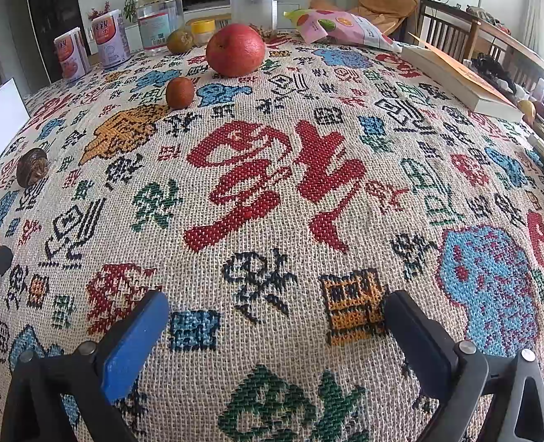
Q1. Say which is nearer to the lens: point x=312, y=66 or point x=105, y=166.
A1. Point x=105, y=166

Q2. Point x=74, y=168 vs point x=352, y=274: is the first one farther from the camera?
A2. Yes

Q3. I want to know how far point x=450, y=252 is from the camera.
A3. 0.123 metres

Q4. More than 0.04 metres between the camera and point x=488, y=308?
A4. Yes

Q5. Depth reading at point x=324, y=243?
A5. 0.131 metres

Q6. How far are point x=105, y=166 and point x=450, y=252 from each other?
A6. 0.257 metres

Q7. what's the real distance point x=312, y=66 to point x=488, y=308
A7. 0.317 metres

